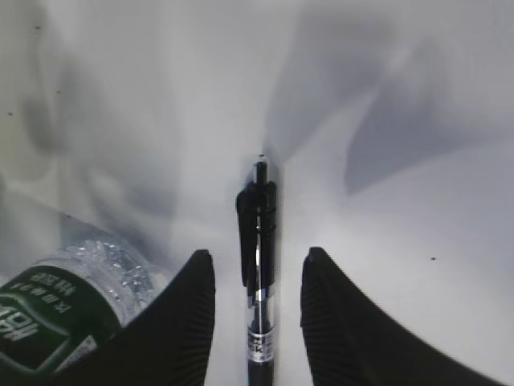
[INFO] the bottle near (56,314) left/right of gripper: left
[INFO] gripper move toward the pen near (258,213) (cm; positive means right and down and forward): [0, 0, 3]
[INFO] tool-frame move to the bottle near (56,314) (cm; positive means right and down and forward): [-7, 3, 2]
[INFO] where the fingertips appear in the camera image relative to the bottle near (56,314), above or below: above
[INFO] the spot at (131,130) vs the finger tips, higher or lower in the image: higher
